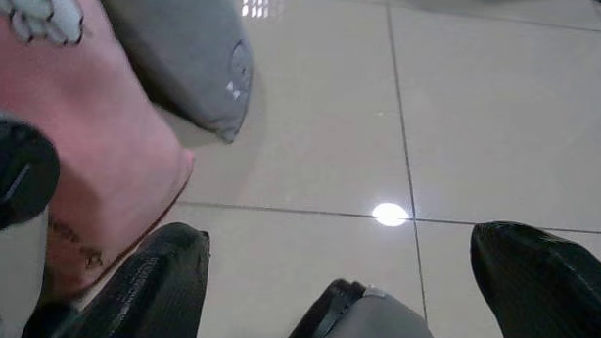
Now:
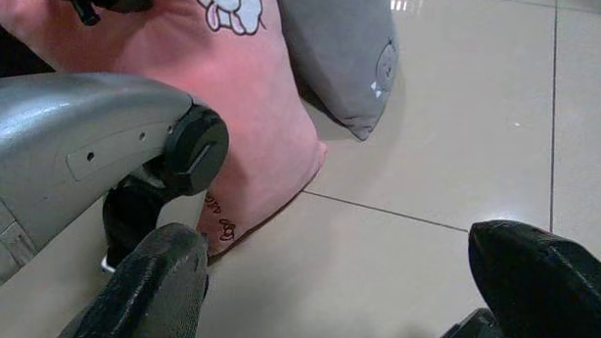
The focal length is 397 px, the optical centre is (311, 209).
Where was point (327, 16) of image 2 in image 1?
[166, 19]
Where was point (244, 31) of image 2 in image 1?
[65, 40]
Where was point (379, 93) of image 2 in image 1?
[237, 94]
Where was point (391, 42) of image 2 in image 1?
[240, 43]
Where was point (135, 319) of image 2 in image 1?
on the gripper
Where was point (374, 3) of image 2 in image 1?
[214, 4]
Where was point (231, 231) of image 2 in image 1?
[98, 258]
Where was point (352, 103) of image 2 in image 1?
[213, 107]
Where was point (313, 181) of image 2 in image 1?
[185, 191]
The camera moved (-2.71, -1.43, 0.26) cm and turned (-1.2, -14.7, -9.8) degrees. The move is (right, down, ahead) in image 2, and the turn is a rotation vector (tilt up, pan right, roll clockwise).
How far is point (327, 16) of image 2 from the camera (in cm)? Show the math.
Match in image 1: (166, 19)
Lens distortion: small
Without the rotation = (166, 19) rotated by (1.2, 14.7, 9.8) degrees = (305, 5)
Disparity in x = 305 - 327 = -22 px
Pixels from centre = 305 - 311 = -6 px
Depth = (focal length * move right - pixels from centre * move ahead) / disparity = (397 * (-2.71) - (-6) * 0.26) / (-22) = (-1075.87 - (-1.56)) / (-22) = -1074.31 / (-22) = 48.8 cm
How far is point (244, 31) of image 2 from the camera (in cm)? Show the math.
Match in image 1: (65, 40)
Lens distortion: small
Without the rotation = (65, 40) rotated by (1.2, 14.7, 9.8) degrees = (216, 21)
Disparity in x = 216 - 244 = -28 px
Pixels from centre = 216 - 311 = -95 px
Depth = (focal length * move right - pixels from centre * move ahead) / disparity = (397 * (-2.71) - (-95) * 0.26) / (-28) = (-1075.87 - (-24.7)) / (-28) = -1051.17 / (-28) = 37.5 cm
